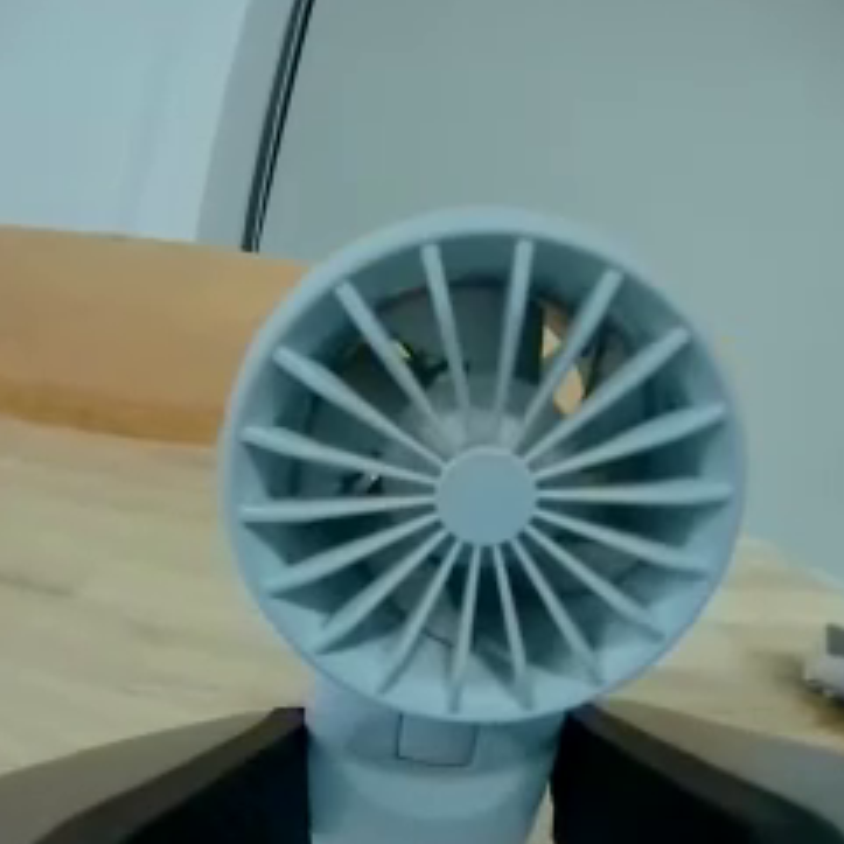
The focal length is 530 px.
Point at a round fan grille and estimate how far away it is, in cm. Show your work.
Pixel: (478, 464)
Endpoints: (298, 652), (657, 293)
Size in pixels = √((657 - 298)² + (652 - 293)²) = 508 px
Real size ≈ 6.8 cm
Depth = focal length × real size / size in pixels = 530 × 6.8 / 508 = 7.1 cm
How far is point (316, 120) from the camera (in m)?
0.88
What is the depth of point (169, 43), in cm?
61.5
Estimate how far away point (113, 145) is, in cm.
64.0
